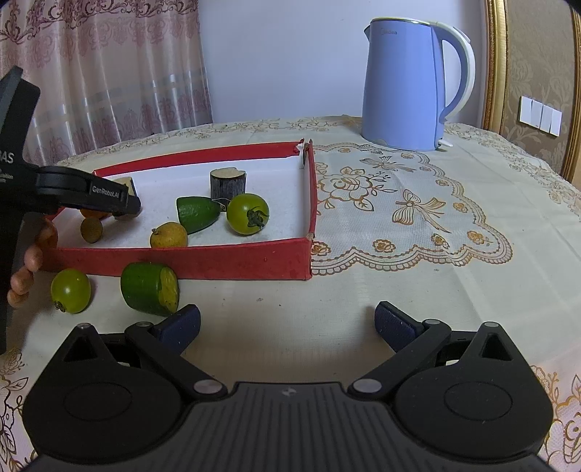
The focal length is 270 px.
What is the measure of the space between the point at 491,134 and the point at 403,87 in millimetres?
425

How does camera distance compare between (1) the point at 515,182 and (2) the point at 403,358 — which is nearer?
(2) the point at 403,358

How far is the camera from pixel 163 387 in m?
0.05

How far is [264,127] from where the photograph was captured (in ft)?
1.73

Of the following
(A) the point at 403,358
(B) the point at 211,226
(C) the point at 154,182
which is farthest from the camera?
(C) the point at 154,182

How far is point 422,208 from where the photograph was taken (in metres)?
0.25

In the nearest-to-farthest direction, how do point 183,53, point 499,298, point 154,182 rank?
point 499,298 < point 154,182 < point 183,53

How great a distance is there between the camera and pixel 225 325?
15.5 centimetres

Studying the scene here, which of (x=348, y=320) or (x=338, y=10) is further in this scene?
(x=338, y=10)

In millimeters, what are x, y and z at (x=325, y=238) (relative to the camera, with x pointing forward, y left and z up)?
(218, -31, 3)

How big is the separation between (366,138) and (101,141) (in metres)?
0.99

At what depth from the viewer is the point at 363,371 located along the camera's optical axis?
12.5cm

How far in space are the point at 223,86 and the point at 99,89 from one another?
0.59 m

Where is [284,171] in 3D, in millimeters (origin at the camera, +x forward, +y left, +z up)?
(314, 3, 83)

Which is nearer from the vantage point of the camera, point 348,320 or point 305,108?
point 348,320

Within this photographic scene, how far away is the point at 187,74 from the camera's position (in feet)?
3.52

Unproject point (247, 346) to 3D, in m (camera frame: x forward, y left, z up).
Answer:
(0.143, 0.023, -0.059)

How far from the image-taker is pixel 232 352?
140 millimetres

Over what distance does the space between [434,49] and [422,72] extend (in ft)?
0.16

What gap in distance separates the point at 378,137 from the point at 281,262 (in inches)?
13.61

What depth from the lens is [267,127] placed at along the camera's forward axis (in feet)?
1.73

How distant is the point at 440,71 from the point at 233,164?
35.8 cm

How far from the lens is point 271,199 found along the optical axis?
269mm
